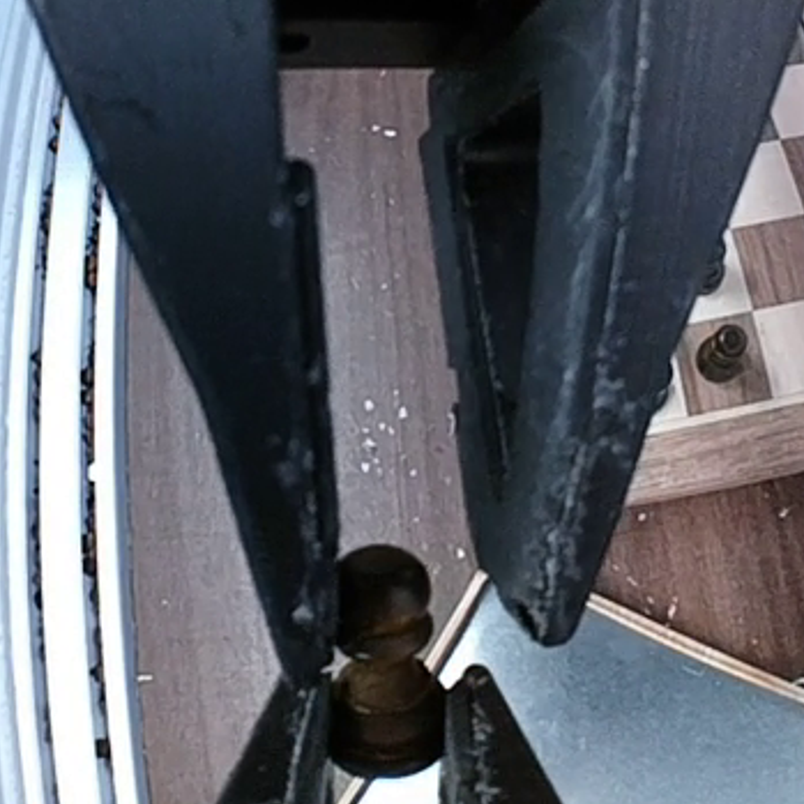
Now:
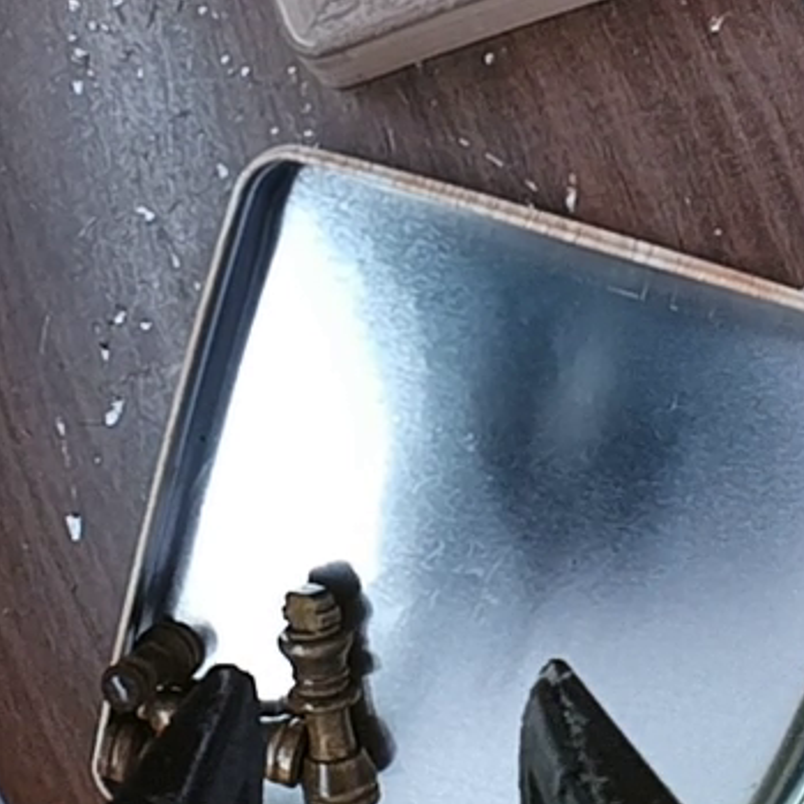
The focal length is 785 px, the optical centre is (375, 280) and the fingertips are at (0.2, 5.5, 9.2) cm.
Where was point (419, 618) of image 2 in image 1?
out of view
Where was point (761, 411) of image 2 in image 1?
[758, 748]
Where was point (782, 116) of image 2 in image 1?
out of view
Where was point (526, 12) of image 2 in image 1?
[671, 495]
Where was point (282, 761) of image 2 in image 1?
out of view
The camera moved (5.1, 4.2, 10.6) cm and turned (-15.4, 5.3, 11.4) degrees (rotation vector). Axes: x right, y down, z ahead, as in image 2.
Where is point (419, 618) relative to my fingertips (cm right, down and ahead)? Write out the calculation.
In image 1: out of view, so can't triangulate
Depth by eye ≈ 16.1 cm
Right of the camera ≈ 1.0 cm
Down from the camera ≈ 7.4 cm
From the fingertips = (right, down, depth) - fingertips = (1.0, 7.4, 16.1) - (0.2, 5.5, 9.2) = (0.8, 1.9, 6.9) cm
Would the fingertips close on that exact spot? no
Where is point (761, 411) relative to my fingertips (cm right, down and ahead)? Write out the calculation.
In image 1: (758, 748)
Lens distortion: too large to triangulate
Depth by eye ≈ 14.9 cm
Right of the camera ≈ 8.1 cm
Down from the camera ≈ 2.7 cm
From the fingertips = (right, down, depth) - fingertips = (8.1, 2.7, 14.9) - (0.2, 5.5, 9.2) = (7.9, -2.8, 5.7) cm
Would the fingertips close on that exact spot? no
